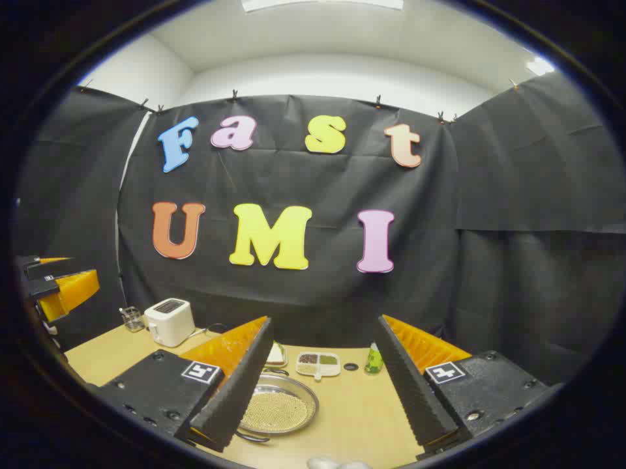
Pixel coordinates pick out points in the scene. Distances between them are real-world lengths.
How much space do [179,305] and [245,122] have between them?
1.048 meters

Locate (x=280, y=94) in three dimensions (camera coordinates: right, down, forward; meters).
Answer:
(-0.196, -0.915, 0.936)

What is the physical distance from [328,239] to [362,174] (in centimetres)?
37.8

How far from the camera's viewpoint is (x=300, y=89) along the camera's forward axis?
3.094 feet

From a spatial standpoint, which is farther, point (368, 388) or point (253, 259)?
point (253, 259)

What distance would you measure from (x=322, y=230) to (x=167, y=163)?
925 millimetres

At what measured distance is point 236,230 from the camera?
91.6 centimetres

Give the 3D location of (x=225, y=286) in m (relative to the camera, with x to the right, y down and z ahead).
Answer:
(-0.407, 0.268, 0.881)

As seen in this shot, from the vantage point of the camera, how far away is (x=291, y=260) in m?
0.907

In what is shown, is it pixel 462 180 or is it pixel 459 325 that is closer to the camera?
pixel 459 325

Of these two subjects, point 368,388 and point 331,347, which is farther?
point 331,347

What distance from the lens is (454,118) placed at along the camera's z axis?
0.890 meters

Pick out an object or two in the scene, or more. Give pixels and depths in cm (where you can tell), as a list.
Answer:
- divided tray [319,363]: 62.2 cm
- glass [132,318]
- green bottle [372,359]: 54.2 cm
- pot [278,410]
- bench [353,417]
- white toaster [169,322]: 56.6 cm

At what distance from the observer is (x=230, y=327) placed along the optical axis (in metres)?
0.867

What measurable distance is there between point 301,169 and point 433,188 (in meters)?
0.660

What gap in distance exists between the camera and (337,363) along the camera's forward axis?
623 millimetres

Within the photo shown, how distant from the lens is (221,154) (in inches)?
36.31

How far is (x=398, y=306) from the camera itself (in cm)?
88.3
